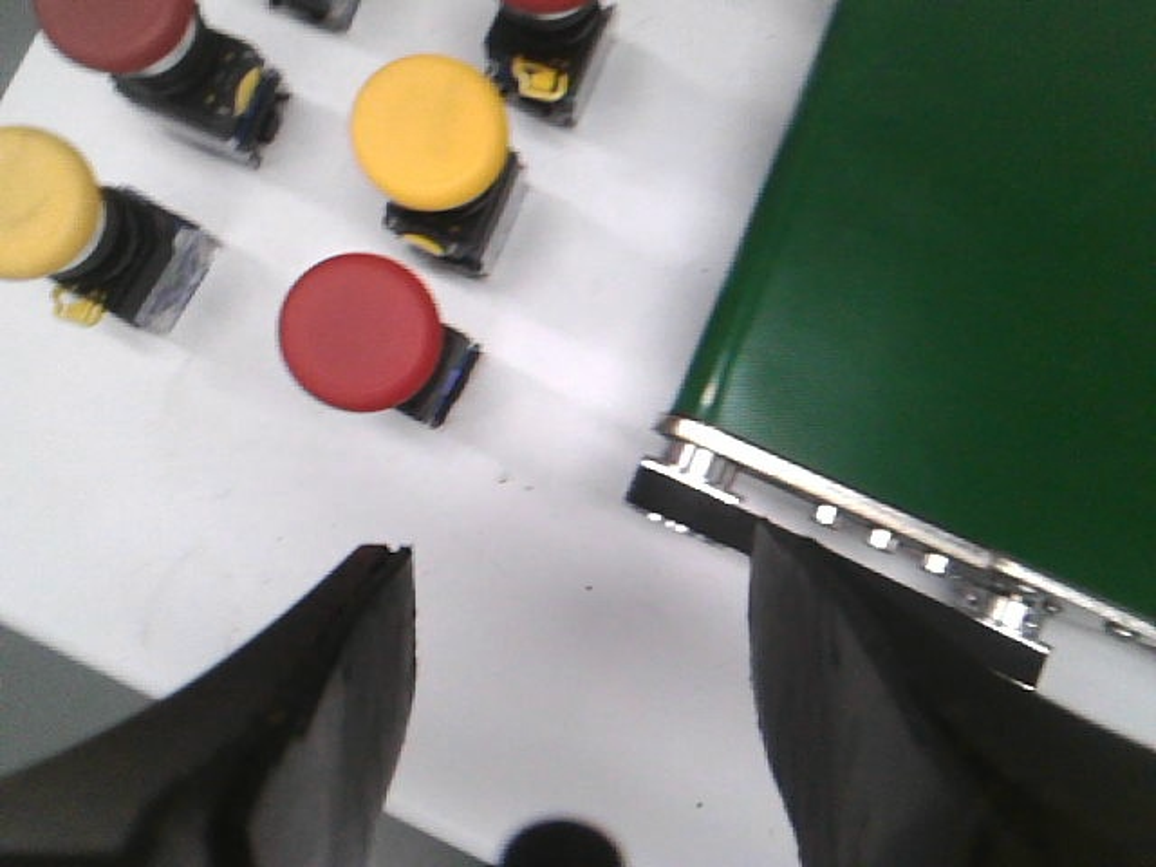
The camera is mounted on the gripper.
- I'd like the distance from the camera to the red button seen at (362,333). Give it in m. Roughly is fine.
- Roughly 0.21 meters
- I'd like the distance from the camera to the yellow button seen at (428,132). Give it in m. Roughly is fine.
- Roughly 0.21 meters
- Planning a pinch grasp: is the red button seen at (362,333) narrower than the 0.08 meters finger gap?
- Yes
